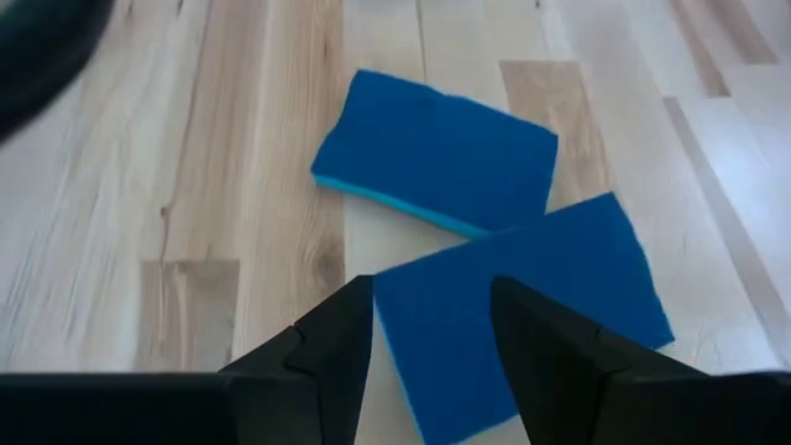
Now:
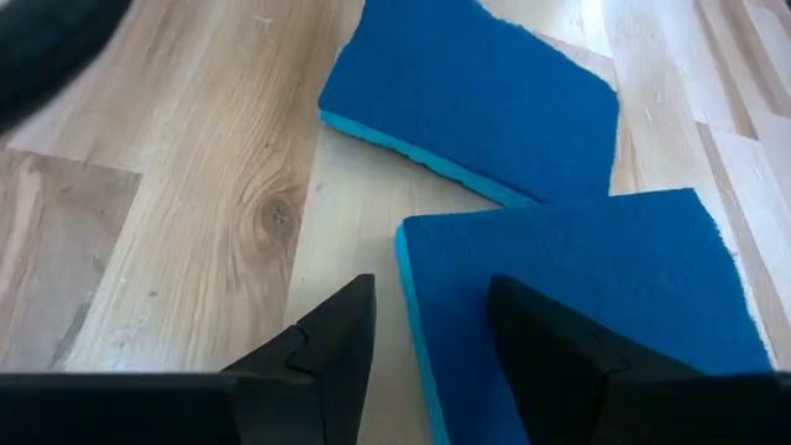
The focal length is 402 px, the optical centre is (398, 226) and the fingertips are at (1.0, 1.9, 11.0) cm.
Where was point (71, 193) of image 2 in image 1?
[203, 282]
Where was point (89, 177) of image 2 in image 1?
[211, 269]
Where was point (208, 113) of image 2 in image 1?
[269, 204]
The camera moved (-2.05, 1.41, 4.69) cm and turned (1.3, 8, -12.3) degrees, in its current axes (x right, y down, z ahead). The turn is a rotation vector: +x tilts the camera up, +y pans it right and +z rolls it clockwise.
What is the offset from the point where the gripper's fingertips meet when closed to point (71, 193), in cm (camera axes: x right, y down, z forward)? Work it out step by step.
Same point in image 1: (203, 282)
Lens distortion: small
Without the rotation = (203, 282) rotated by (-1.3, -8, 12.3) degrees = (118, 243)
Parallax in y = 243 − 193 = 50 px
Pixels from centre = 243 − 226 = 17 px
Depth = (focal length × move down − pixels from centre × move ahead) / parallax = (402 × 1.41 − 17 × 4.69) / 50 = (566.82 − 79.73) / 50 = 487.09 / 50 = 9.7 cm
Right of the camera = (x − centre x) × depth / focal length = (71 − 398) × 9.7 / 402 = -7.9 cm
Down from the camera = (y − centre y) × depth / focal length = (193 − 226) × 9.7 / 402 = -0.8 cm
Offset = (right, down, depth) − fingertips = (-7.9, -0.8, 9.7) − (1.0, 1.9, 11.0) = (-8.9, -2.7, -1.3) cm
Would closing now pinch that exact spot? no
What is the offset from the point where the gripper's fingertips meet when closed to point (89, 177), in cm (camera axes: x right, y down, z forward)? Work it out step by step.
Same point in image 1: (211, 269)
Lens distortion: small
Without the rotation = (211, 269) rotated by (-1.3, -8, 12.3) degrees = (131, 231)
Parallax in y = 231 − 177 = 54 px
Pixels from centre = 231 − 226 = 5 px
Depth = (focal length × move down − pixels from centre × move ahead) / parallax = (402 × 1.41 − 5 × 4.69) / 54 = (566.82 − 23.45) / 54 = 543.37 / 54 = 10.1 cm
Right of the camera = (x − centre x) × depth / focal length = (89 − 398) × 10.1 / 402 = -7.8 cm
Down from the camera = (y − centre y) × depth / focal length = (177 − 226) × 10.1 / 402 = -1.2 cm
Offset = (right, down, depth) − fingertips = (-7.8, -1.2, 10.1) − (1.0, 1.9, 11.0) = (-8.8, -3.1, -0.9) cm
Would closing now pinch that exact spot? no
